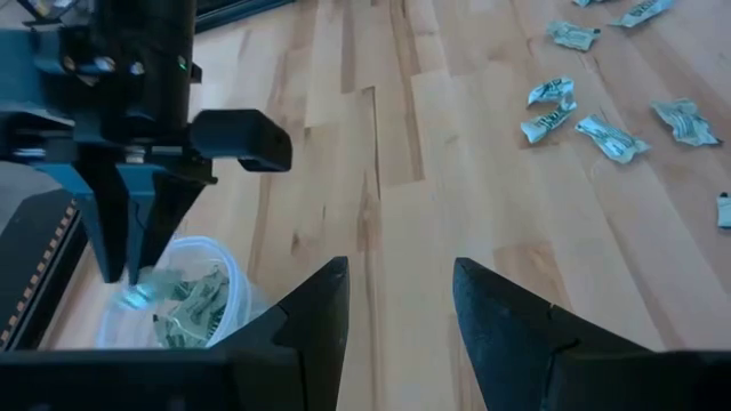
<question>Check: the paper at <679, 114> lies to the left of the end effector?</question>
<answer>no</answer>
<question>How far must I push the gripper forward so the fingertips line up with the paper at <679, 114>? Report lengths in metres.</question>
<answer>In the pointing direction, the distance still to close between the jaws and the paper at <679, 114> is 0.211 m.</answer>
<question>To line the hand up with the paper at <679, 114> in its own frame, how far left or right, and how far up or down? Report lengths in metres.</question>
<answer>The alignment correction needed for the paper at <679, 114> in the gripper's own frame is 0.242 m to the right and 0.026 m up.</answer>
